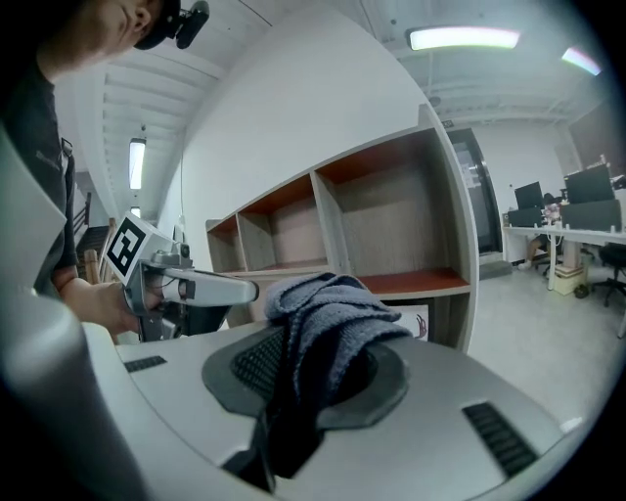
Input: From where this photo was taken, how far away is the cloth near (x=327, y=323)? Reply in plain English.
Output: The z-distance from the camera to the cloth near (x=327, y=323) is 3.1 in.
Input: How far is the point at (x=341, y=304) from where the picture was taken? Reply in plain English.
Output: The distance between the lens and the point at (x=341, y=304) is 3.6 in.
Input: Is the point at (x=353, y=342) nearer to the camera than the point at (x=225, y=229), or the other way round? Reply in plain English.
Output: Between the point at (x=225, y=229) and the point at (x=353, y=342), the one that comes first in depth is the point at (x=353, y=342).
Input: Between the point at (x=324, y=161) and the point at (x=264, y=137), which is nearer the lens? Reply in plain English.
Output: Of the point at (x=324, y=161) and the point at (x=264, y=137), the one nearer the lens is the point at (x=324, y=161).
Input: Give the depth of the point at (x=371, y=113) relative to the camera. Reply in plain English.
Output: Measured from the camera, the point at (x=371, y=113) is 12.9 in away.
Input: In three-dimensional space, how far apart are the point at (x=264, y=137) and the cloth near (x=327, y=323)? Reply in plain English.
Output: The cloth near (x=327, y=323) lies at a distance from the point at (x=264, y=137) of about 29.0 in.
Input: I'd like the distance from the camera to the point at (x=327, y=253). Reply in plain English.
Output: The point at (x=327, y=253) lies at roughly 11.9 in from the camera.
